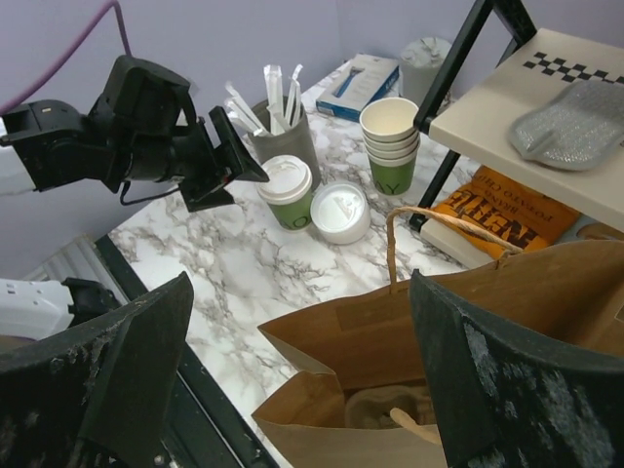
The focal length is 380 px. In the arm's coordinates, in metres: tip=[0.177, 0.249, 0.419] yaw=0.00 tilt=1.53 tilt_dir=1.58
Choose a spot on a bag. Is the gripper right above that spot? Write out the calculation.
Bag: pixel (349, 345)
Spot straight below the gripper: (333, 372)
Offset right in the picture ≈ 0.005 m
Offset up in the picture ≈ 0.045 m
Picture right, in the arm's axes = (cos(yaw), sin(yaw)) = (cos(0.00), sin(0.00)) = (1.000, 0.000)
Picture up, in the arm's axes = (-sin(yaw), cos(yaw)) = (0.000, 1.000)
Move = offset right · picture right + offset up · picture up = 0.005 · (1.000, 0.000) + 0.045 · (0.000, 1.000) = (0.005, 0.045) m
New position = tip + move = (0.177, 0.249) + (0.005, 0.045) = (0.182, 0.294) m
Length of the move = √(0.005² + 0.045²) = 0.045 m
Lined up (within 0.02 m)? 0.045 ≥ 0.02, so no
